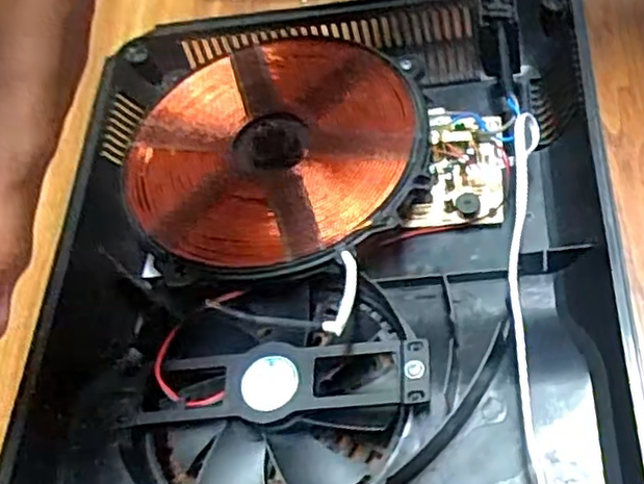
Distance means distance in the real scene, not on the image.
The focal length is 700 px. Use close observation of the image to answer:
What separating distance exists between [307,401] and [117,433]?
0.089m

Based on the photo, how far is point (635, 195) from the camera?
1.172 feet

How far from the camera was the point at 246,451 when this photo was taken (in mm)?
325

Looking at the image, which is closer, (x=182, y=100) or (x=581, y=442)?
(x=581, y=442)

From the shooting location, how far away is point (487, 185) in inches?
14.44

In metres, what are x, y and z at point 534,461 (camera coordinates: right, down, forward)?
(0.088, 0.092, 0.278)

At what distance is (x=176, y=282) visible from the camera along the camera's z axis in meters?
0.352

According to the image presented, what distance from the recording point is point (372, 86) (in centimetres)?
38.8

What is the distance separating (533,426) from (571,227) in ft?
0.413

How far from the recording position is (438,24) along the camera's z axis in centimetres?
41.6

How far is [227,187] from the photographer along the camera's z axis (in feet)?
1.229

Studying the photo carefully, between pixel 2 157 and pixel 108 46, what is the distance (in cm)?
37.9

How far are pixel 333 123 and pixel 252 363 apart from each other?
0.446 ft

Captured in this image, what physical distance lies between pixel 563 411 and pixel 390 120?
0.569 ft

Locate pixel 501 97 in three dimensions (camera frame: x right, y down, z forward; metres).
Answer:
(0.107, -0.086, 0.412)

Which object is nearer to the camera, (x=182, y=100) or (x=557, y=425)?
(x=557, y=425)

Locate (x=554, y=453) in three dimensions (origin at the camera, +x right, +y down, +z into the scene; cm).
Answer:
(9.7, 8.9, 27.7)

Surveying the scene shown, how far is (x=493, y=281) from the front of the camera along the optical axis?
0.341m

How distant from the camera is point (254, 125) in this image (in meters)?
0.395

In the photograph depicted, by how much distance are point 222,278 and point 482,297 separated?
0.124 m
